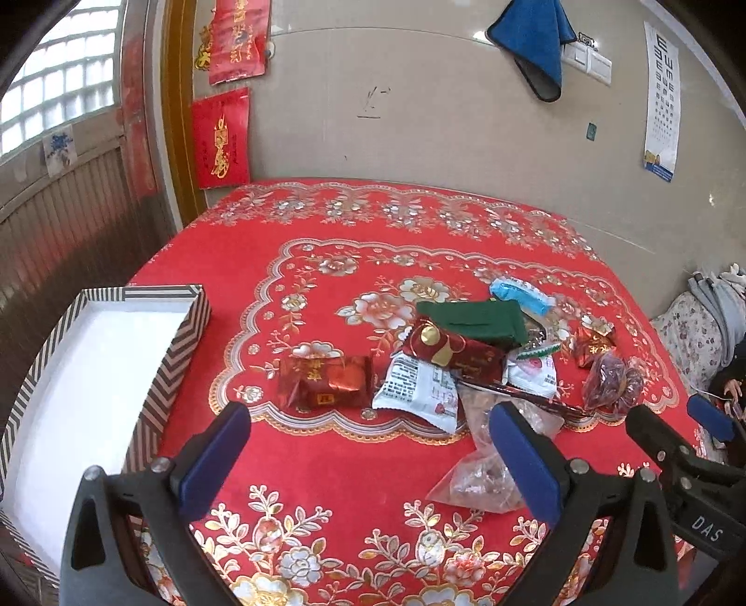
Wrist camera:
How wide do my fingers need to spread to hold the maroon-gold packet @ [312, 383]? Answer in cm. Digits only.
3.7
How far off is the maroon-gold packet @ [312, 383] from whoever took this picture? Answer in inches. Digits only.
7.7
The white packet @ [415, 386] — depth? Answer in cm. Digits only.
20.0
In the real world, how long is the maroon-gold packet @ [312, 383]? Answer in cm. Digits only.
6.9
